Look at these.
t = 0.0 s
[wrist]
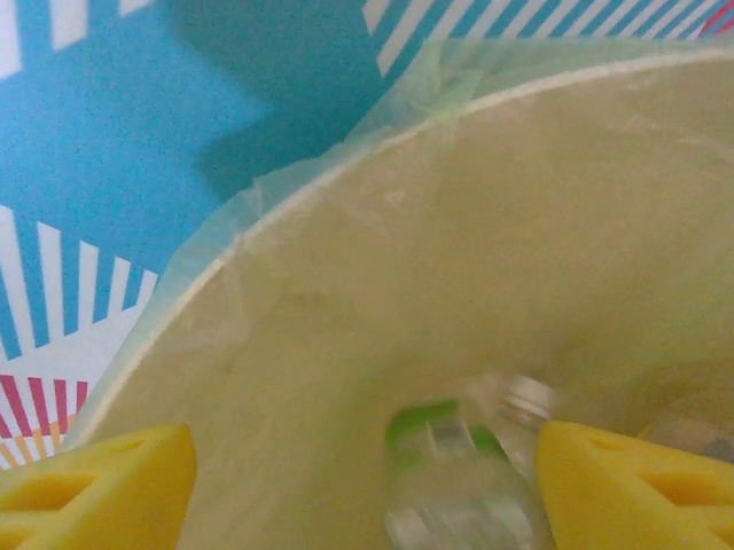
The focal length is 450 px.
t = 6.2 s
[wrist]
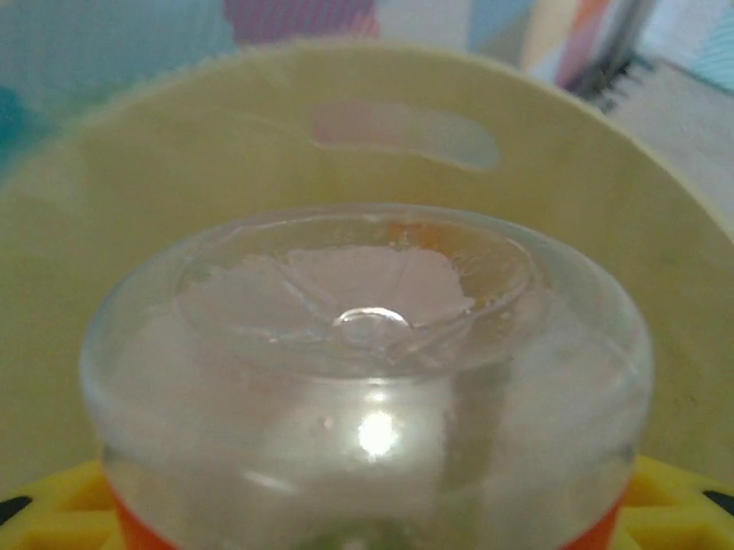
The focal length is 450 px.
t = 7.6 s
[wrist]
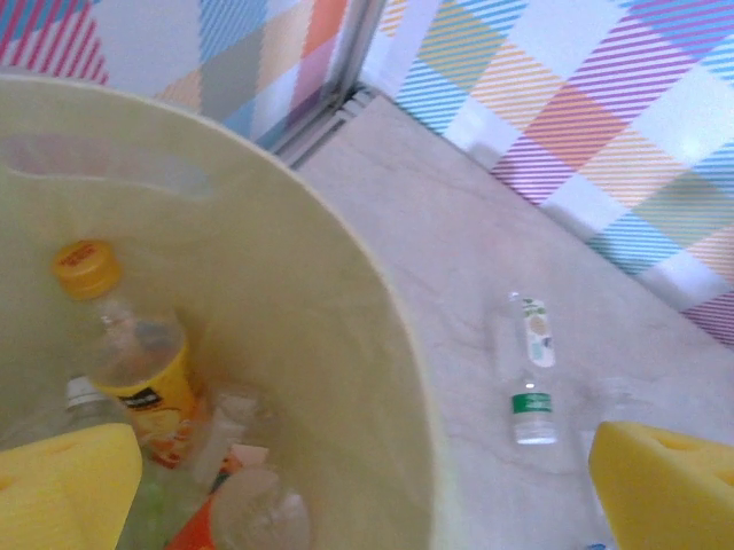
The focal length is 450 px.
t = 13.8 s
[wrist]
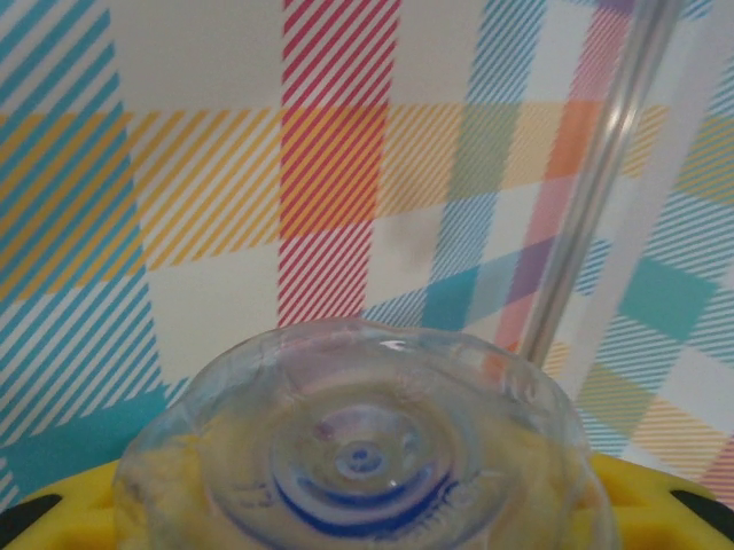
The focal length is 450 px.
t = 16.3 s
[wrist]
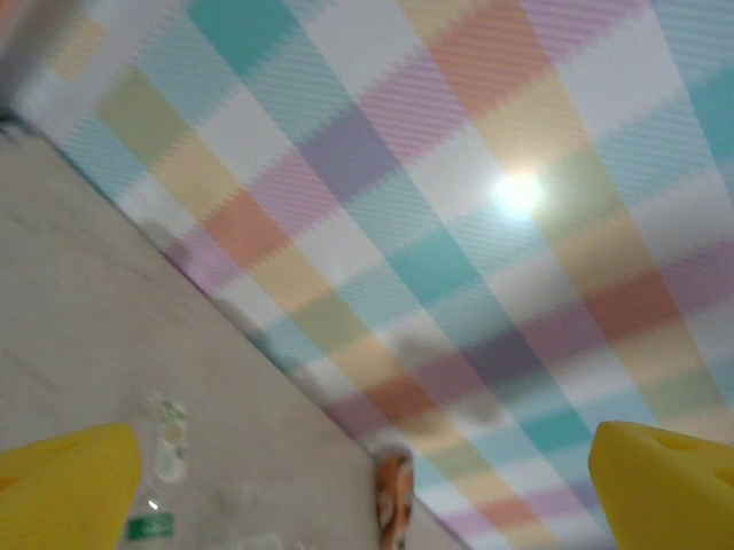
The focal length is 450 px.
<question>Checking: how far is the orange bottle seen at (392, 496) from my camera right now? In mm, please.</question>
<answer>717 millimetres</answer>
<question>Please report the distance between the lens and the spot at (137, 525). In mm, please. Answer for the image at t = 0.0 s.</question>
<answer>71 millimetres</answer>
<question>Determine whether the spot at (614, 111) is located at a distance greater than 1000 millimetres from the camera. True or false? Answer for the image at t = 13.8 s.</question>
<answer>false</answer>
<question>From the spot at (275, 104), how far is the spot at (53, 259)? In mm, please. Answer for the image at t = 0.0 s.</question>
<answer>75 millimetres</answer>
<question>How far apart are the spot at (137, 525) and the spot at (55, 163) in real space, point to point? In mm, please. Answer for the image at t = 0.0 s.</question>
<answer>71 millimetres</answer>
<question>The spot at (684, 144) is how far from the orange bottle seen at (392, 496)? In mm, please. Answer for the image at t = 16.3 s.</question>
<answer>618 millimetres</answer>
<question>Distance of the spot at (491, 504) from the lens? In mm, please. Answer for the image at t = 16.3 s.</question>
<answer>823 millimetres</answer>
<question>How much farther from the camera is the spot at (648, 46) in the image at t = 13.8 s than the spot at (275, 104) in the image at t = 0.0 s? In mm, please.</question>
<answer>405 millimetres</answer>
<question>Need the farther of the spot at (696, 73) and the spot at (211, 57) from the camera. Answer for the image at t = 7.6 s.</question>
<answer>the spot at (696, 73)</answer>
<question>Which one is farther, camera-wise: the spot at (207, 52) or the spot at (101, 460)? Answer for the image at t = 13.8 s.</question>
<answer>the spot at (101, 460)</answer>
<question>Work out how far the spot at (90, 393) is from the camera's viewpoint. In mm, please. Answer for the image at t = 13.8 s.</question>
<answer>263 millimetres</answer>
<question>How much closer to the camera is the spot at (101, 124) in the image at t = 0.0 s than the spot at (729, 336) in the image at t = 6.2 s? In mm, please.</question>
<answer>39 millimetres</answer>
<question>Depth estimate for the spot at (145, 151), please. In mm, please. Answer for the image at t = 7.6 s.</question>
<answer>201 millimetres</answer>
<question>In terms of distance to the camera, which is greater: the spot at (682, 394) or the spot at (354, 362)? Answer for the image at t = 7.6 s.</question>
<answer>the spot at (682, 394)</answer>
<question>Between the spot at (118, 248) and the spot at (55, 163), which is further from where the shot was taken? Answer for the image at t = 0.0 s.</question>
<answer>the spot at (118, 248)</answer>
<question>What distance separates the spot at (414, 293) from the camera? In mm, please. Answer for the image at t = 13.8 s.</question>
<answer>441 millimetres</answer>
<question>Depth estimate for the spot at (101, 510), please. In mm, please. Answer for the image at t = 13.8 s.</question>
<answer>60 millimetres</answer>
